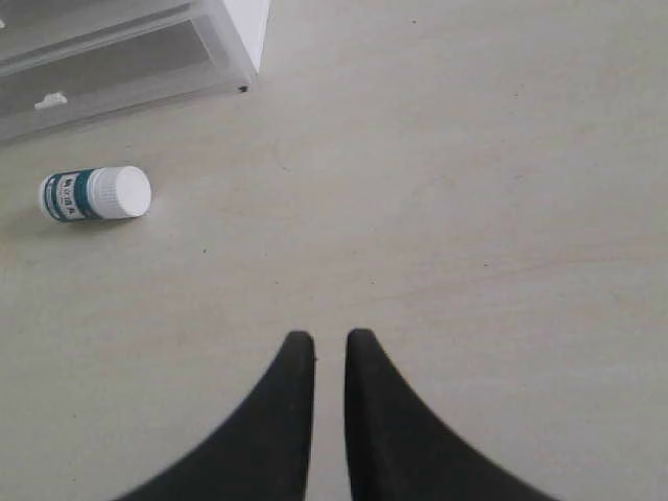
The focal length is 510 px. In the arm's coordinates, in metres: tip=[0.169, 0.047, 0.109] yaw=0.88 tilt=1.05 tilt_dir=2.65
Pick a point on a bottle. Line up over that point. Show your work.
Bottle: at (94, 194)
Going straight down, the gripper lands at: (420, 484)
Error right in the image ≈ -0.200 m
Error up in the image ≈ 0.187 m
Image right, in the arm's axes = (cos(yaw), sin(yaw)) = (cos(0.88), sin(0.88)) = (0.637, 0.771)
Image up, in the arm's axes = (-sin(yaw), cos(yaw)) = (-0.771, 0.637)
Move = error right × image right + error up × image up = -0.200 × (0.637, 0.771) + 0.187 × (-0.771, 0.637) = (-0.272, -0.035) m
Goal = tip + move = (0.169, 0.047) + (-0.272, -0.035) = (-0.103, 0.012) m
Distance to move = √((-0.272)² + (-0.035)²) = 0.274 m
Lined up before moving (within 0.02 m)? 0.274 ≥ 0.02, so no
